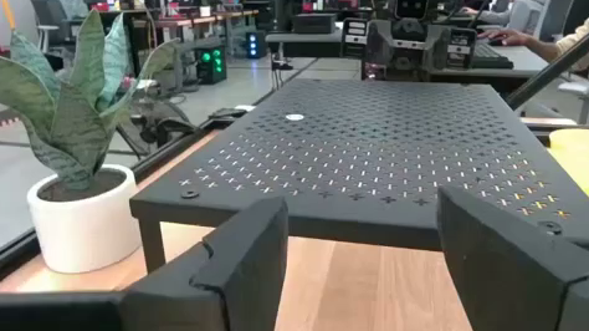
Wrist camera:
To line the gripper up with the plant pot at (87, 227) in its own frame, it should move 228 millimetres left and 155 millimetres down.
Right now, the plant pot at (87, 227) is 353 millimetres from the gripper tips.
